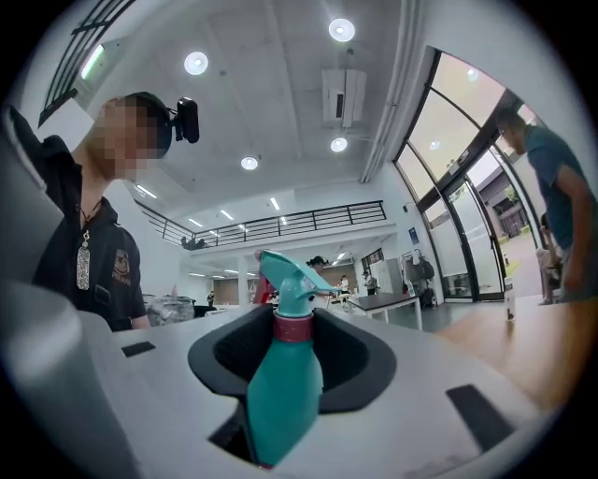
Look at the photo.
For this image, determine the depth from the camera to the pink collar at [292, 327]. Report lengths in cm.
9.6 cm.
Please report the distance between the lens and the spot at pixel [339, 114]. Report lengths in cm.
278.8 cm.
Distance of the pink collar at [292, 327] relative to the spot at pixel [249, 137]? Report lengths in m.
4.267 m.
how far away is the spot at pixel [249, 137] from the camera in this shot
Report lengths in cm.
316.4 cm.
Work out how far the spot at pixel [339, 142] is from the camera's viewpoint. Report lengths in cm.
355.6 cm.
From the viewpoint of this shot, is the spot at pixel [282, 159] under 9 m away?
Yes.
